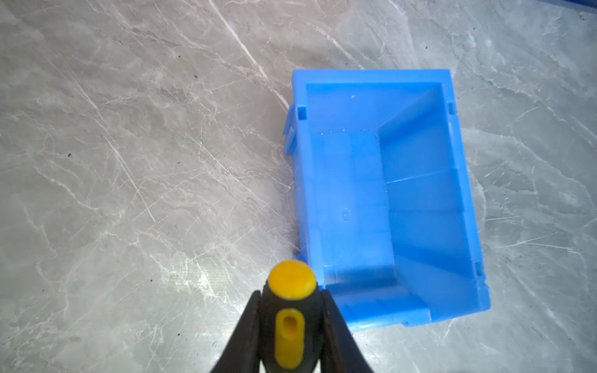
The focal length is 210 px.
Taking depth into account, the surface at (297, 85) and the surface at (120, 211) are 9.7 inches apart.
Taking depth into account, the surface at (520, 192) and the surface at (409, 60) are 10.2 inches apart.
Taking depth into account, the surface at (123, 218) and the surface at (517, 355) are 21.9 inches apart.
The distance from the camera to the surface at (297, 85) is 6.9 inches.
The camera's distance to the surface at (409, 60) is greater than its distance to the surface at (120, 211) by 3.0 inches.
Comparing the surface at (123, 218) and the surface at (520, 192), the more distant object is the surface at (520, 192).
